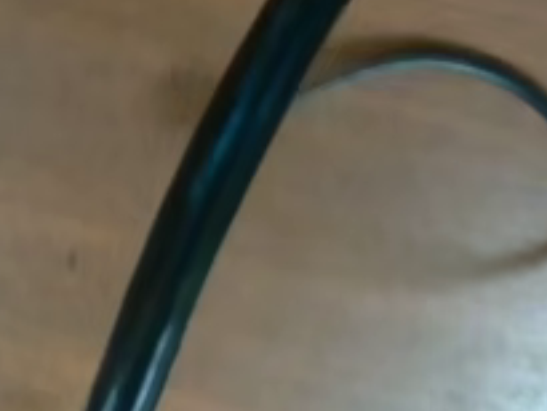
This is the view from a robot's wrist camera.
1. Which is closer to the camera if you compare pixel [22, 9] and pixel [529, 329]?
pixel [22, 9]
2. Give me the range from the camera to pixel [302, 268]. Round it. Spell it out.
thirty-three centimetres
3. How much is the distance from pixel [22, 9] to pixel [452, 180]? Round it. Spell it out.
sixteen centimetres
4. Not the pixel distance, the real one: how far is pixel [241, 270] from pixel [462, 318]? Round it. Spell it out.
eight centimetres
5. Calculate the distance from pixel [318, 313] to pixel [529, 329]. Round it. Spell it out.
eight centimetres
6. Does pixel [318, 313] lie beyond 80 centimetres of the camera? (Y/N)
N
